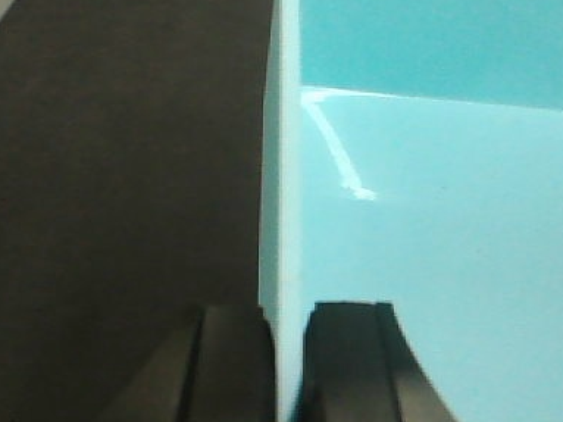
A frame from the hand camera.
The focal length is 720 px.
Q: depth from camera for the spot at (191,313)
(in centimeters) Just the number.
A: 11.4
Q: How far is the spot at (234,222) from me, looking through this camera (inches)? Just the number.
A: 21.5
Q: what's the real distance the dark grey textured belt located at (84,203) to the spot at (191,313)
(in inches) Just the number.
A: 17.3
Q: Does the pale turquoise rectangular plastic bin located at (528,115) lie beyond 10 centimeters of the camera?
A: Yep.
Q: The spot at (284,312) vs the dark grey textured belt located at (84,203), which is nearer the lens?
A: spot at (284,312)
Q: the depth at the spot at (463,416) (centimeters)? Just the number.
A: 21.9
